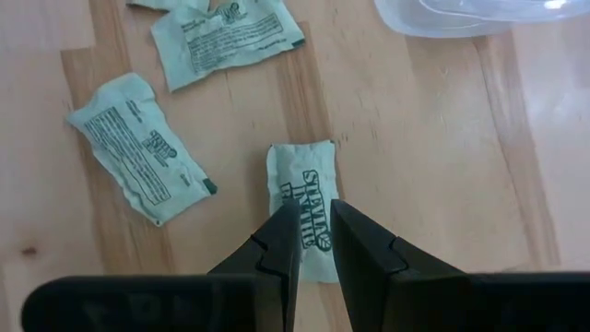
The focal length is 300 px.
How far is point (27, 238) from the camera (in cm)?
10.8
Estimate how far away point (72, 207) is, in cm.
11.1
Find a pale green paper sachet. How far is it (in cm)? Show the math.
Location: (140, 151)
Endpoints: (98, 89), (186, 207)
Apparent size = √((186 − 98)² + (207 − 89)²) = 147 px
Actual size ≈ 5.6 cm
Distance from the camera = focal length × actual size ÷ apparent size = 300 × 5.6 ÷ 147 = 11.4 cm
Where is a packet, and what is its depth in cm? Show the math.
Location: (300, 162)
Endpoints: (300, 145), (308, 280)
Apparent size = √((308 − 300)² + (280 − 145)²) = 135 px
Actual size ≈ 5.5 cm
Distance from the camera = focal length × actual size ÷ apparent size = 300 × 5.5 ÷ 135 = 12.2 cm
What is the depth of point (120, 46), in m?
0.118
